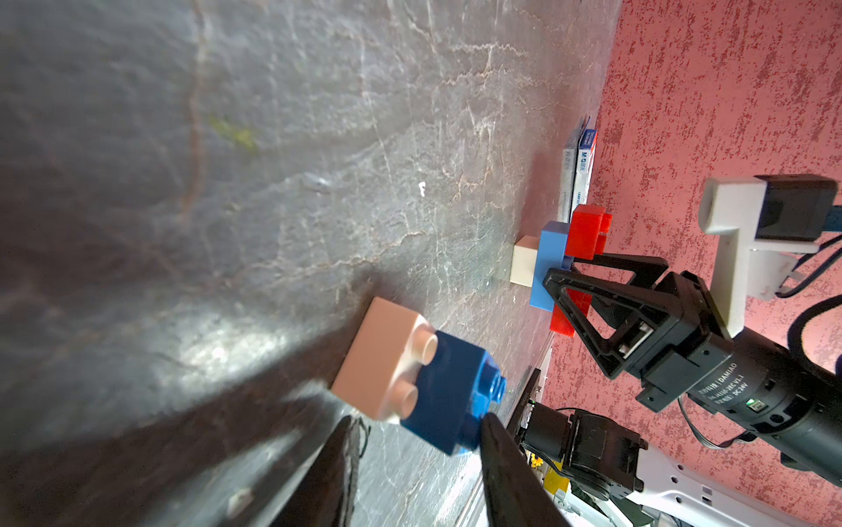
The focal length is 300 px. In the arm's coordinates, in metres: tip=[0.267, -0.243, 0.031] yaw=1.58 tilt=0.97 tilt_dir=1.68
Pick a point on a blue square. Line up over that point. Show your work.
Blue square: at (449, 391)
Going straight down, the gripper lands at: (418, 429)
Gap right in the picture: about 0.009 m
Gap up in the picture: about 0.011 m
Picture right, in the arm's axes = (cos(yaw), sin(yaw)) = (cos(1.58), sin(1.58)) = (-0.009, 1.000)
Picture up, in the arm's axes = (-sin(yaw), cos(yaw)) = (-1.000, -0.009)
Move = gap right * picture right + gap up * picture up = 0.009 * (-0.009, 1.000) + 0.011 * (-1.000, -0.009) = (-0.011, 0.009) m
New position = tip + move = (0.267, -0.243) + (-0.011, 0.009) = (0.256, -0.234) m
Distance to move = sqrt((-0.011)^2 + 0.009^2) = 0.014 m
Lined up already (within 0.02 m)? 0.014 < 0.02, so yes
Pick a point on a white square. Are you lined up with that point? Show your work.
White square: at (378, 359)
Going straight down, the gripper lands at: (418, 429)
Gap right in the picture: about -0.003 m
Gap up in the picture: about 0.022 m
Picture right, in the arm's axes = (cos(yaw), sin(yaw)) = (cos(1.58), sin(1.58)) = (-0.009, 1.000)
Picture up, in the arm's axes = (-sin(yaw), cos(yaw)) = (-1.000, -0.009)
Move = gap right * picture right + gap up * picture up = -0.003 * (-0.009, 1.000) + 0.022 * (-1.000, -0.009) = (-0.022, -0.003) m
New position = tip + move = (0.267, -0.243) + (-0.022, -0.003) = (0.245, -0.246) m
Distance to move = sqrt((-0.022)^2 + (-0.003)^2) = 0.022 m
Lined up (within 0.02 m)? 0.022 >= 0.02, so no
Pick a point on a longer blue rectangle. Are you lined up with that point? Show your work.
Longer blue rectangle: at (551, 265)
Going straight down, the gripper lands at: (418, 429)
Gap right in the picture: about 0.179 m
Gap up in the picture: about -0.008 m (measured in the arm's xy plane; from this camera angle, the point appears above the landing spot)
Picture right, in the arm's axes = (cos(yaw), sin(yaw)) = (cos(1.58), sin(1.58)) = (-0.009, 1.000)
Picture up, in the arm's axes = (-sin(yaw), cos(yaw)) = (-1.000, -0.009)
Move = gap right * picture right + gap up * picture up = 0.179 * (-0.009, 1.000) + (-0.008) * (-1.000, -0.009) = (0.006, 0.179) m
New position = tip + move = (0.267, -0.243) + (0.006, 0.179) = (0.273, -0.064) m
Distance to move = sqrt(0.006^2 + 0.179^2) = 0.179 m
Lined up (within 0.02 m)? 0.179 >= 0.02, so no
